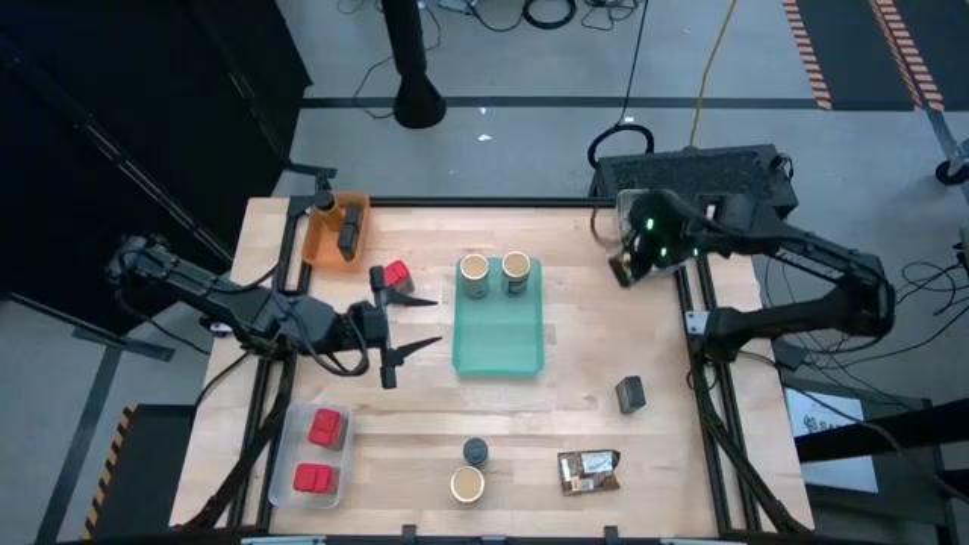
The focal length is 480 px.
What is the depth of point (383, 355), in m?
0.718
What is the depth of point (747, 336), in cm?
87.7
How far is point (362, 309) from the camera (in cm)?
64.8
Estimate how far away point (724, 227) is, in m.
0.641
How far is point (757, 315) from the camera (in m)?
0.850
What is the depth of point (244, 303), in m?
0.683
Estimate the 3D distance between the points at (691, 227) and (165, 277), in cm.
74.0
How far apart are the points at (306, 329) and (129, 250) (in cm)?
34.7
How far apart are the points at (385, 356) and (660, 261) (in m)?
0.461
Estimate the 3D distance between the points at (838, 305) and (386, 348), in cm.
67.5
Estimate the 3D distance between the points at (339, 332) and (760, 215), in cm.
59.8
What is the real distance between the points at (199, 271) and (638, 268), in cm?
66.5
